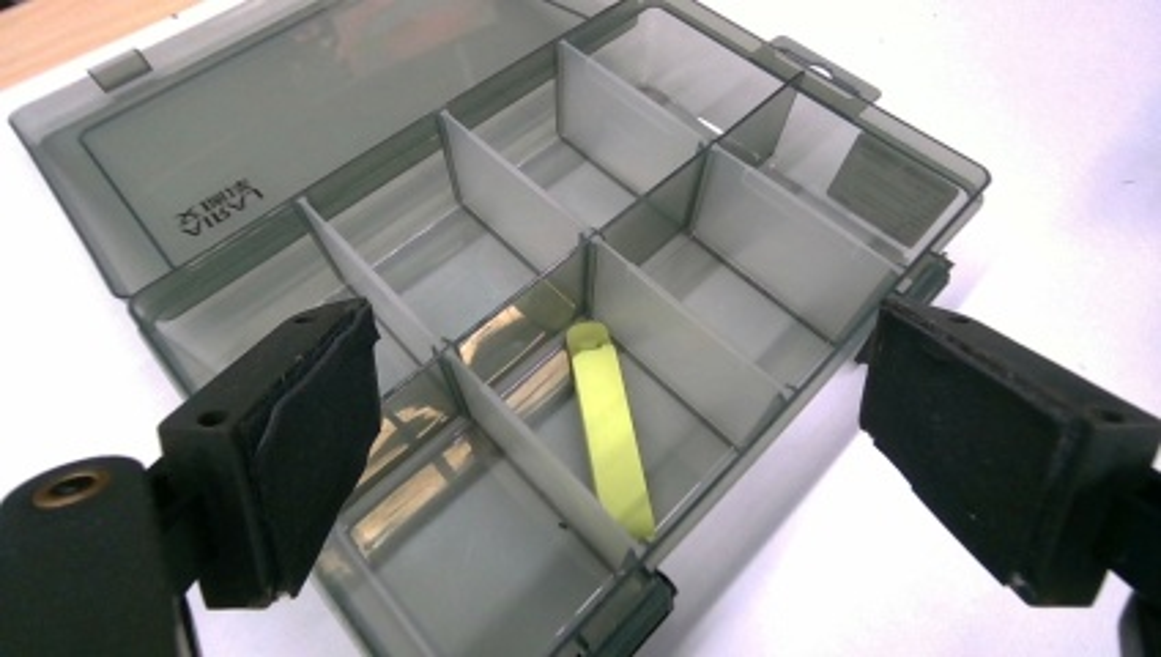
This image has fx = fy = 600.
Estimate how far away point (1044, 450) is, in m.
0.07
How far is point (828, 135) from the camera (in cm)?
19.4
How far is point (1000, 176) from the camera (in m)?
0.22
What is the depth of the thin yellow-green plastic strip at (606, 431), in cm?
16.4
